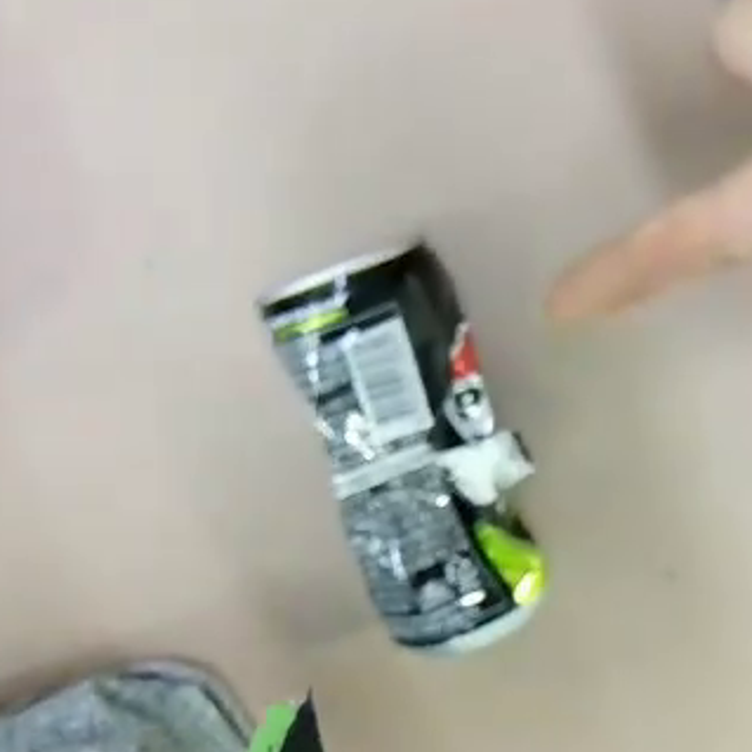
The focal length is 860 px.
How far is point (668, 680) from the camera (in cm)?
29.8
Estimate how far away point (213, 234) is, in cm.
24.0
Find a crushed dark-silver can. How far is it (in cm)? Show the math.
Location: (404, 482)
Edge pixels: (347, 262), (494, 640)
Apparent span = sqrt((494 - 347)^2 + (640 - 262)^2) = 406 px
Actual span: about 10.8 cm
Depth = focal length * actual span / apparent span = 860 * 10.8 / 406 = 22.9 cm
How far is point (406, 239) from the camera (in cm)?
25.2
